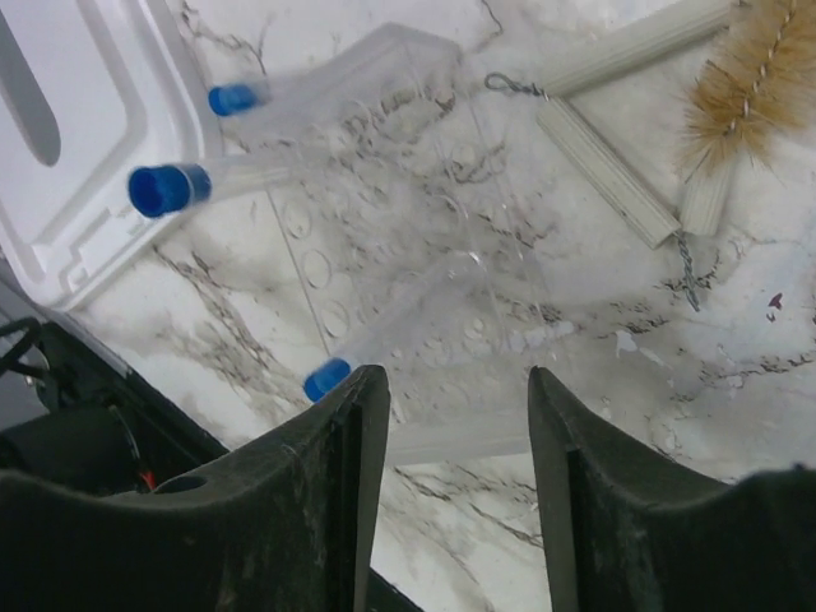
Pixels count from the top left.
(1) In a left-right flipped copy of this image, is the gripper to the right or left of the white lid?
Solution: Left
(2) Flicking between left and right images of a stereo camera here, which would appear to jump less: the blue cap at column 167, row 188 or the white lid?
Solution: The white lid
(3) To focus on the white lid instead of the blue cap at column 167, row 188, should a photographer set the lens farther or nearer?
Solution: Farther
